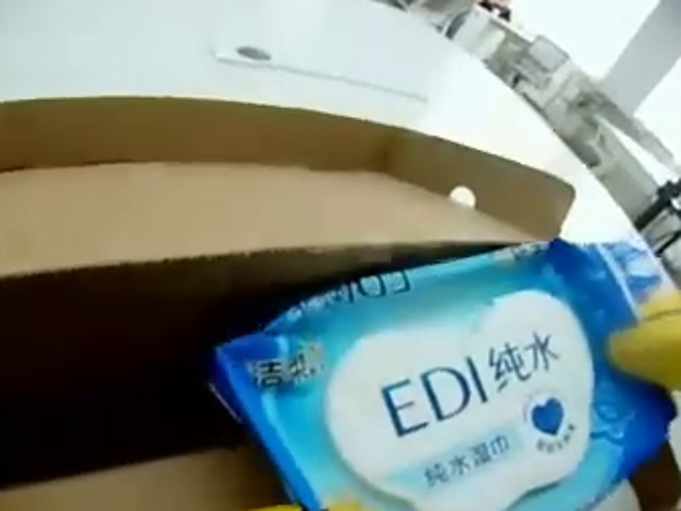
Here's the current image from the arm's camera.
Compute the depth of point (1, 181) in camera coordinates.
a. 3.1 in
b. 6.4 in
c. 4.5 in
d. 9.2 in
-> b. 6.4 in
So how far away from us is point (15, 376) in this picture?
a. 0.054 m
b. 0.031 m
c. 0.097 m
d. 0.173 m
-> c. 0.097 m
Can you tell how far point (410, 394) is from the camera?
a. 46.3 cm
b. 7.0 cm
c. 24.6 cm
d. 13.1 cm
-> d. 13.1 cm
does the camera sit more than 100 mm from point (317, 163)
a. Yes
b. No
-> a. Yes
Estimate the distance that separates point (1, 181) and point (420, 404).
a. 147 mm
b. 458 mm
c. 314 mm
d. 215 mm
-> d. 215 mm
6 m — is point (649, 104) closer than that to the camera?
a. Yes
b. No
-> a. Yes
